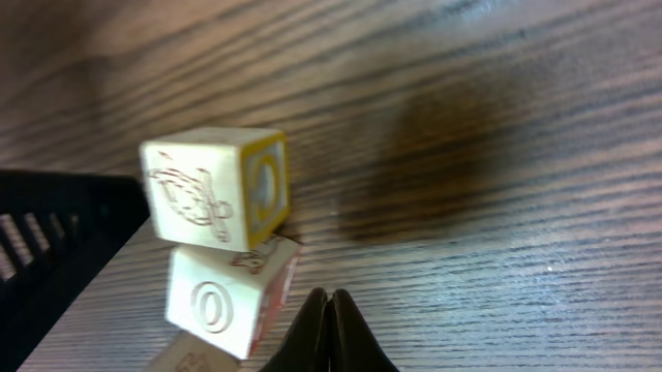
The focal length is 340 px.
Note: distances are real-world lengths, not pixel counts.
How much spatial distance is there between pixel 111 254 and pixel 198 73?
65 millimetres

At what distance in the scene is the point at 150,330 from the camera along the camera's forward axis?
16.2cm

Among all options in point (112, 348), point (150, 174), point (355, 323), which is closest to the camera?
point (355, 323)

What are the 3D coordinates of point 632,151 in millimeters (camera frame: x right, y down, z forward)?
(76, -8, 82)

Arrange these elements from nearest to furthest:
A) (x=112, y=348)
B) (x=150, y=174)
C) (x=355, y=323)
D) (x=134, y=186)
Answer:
(x=355, y=323), (x=150, y=174), (x=134, y=186), (x=112, y=348)

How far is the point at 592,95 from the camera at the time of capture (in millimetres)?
82

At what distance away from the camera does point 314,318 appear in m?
0.073

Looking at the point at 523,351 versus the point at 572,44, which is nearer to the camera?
the point at 572,44

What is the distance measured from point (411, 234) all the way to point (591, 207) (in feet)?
0.159

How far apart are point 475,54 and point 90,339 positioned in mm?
225

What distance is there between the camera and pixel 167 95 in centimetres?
11.9

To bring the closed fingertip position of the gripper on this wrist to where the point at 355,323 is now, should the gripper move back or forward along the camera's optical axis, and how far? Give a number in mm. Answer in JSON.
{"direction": "back", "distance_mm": 24}

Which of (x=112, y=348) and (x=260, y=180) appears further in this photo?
(x=112, y=348)

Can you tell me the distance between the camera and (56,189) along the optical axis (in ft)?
0.307

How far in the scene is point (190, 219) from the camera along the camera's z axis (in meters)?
0.092

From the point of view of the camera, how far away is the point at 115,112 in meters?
0.128

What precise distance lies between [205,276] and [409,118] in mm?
74

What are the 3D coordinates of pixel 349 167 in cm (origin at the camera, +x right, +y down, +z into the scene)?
(0.7, -0.5, 10.6)

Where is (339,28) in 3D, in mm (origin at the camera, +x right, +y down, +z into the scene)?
(3, -44, 95)

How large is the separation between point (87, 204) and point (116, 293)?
0.083 metres

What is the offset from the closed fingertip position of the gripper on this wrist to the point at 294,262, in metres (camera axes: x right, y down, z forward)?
(-0.012, -0.007, 0.025)

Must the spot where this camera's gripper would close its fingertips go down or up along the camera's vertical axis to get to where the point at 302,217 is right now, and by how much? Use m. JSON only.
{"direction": "up", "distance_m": 0.023}

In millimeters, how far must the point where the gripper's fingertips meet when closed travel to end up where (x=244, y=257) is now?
29

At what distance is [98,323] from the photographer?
0.570ft

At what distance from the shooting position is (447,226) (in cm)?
10.2

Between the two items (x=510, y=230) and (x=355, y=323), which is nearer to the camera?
(x=355, y=323)
